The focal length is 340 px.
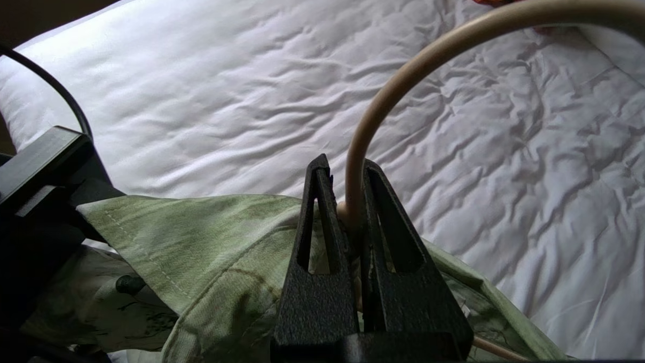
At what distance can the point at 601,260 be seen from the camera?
54.9 centimetres

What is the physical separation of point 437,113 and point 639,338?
0.46 m

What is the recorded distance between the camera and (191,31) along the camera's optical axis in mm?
654

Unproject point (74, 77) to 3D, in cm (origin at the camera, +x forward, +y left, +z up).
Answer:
(59.3, 43.6, 18.3)

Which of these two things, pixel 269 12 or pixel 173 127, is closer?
pixel 173 127

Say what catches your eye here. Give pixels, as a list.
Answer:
- hook [456, 35]

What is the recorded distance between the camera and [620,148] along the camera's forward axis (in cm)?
63.5

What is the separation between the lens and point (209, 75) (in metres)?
0.62

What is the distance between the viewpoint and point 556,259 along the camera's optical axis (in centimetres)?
54.7

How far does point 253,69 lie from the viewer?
63.9cm

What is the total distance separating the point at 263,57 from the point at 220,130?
17.2 centimetres

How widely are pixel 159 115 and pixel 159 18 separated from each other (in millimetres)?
214

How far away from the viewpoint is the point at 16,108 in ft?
1.89

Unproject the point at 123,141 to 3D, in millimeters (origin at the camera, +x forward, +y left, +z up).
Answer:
(563, 330, 66)

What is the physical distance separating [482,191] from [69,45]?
30.56 inches

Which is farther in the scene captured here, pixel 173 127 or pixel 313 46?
pixel 313 46

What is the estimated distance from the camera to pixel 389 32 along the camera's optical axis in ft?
2.29
